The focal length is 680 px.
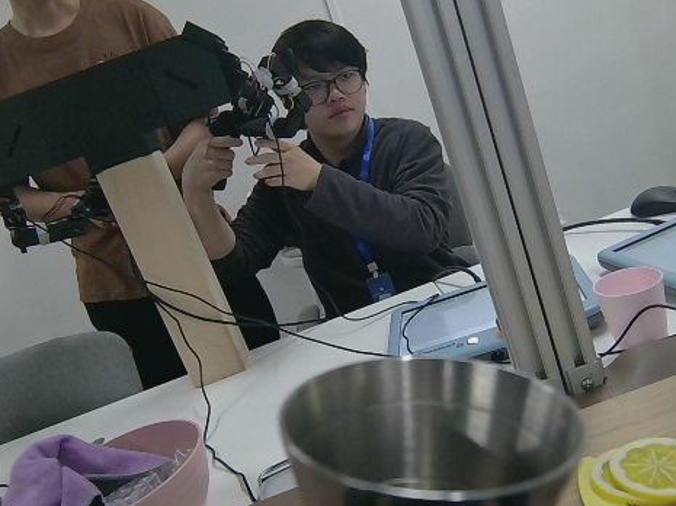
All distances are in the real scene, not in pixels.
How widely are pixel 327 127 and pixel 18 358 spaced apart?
737mm

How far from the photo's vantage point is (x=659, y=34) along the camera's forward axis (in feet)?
7.905

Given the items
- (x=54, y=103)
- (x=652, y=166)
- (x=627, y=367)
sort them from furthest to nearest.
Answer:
(x=652, y=166) → (x=54, y=103) → (x=627, y=367)

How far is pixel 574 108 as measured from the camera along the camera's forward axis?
245.1cm

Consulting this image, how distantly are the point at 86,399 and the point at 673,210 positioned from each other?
111.4 cm

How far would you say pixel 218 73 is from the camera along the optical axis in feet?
3.481

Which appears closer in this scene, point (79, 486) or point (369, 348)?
point (79, 486)

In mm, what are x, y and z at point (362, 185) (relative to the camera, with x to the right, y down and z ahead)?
(45, -124, 1241)

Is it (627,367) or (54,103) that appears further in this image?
(54,103)

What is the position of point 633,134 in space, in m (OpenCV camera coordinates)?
(1.096, -0.440, 2.487)

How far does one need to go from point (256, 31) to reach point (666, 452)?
2127 millimetres

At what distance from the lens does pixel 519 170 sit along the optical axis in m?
0.488

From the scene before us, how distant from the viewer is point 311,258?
1.441m

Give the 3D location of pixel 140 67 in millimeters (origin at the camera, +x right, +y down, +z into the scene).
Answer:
(-301, -282, 1050)

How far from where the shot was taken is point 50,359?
1289mm

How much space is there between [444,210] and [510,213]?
824mm

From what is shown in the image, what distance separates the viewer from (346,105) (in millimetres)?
1319

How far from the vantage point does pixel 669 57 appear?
2430mm

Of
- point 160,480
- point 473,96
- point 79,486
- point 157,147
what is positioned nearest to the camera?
point 473,96

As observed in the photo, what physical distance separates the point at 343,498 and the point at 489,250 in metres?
0.349

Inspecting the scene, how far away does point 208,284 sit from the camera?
45.08 inches

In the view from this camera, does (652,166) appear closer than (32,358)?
No

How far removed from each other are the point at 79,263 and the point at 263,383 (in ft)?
2.323
